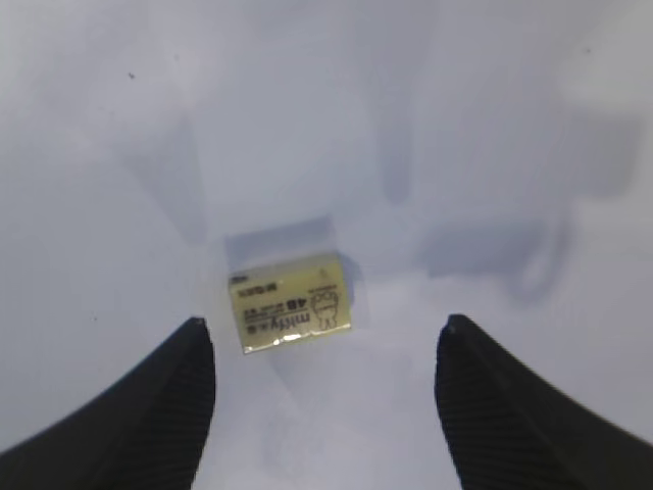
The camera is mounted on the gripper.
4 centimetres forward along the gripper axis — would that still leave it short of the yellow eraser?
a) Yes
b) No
b
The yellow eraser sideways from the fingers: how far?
left: 0.8 centimetres
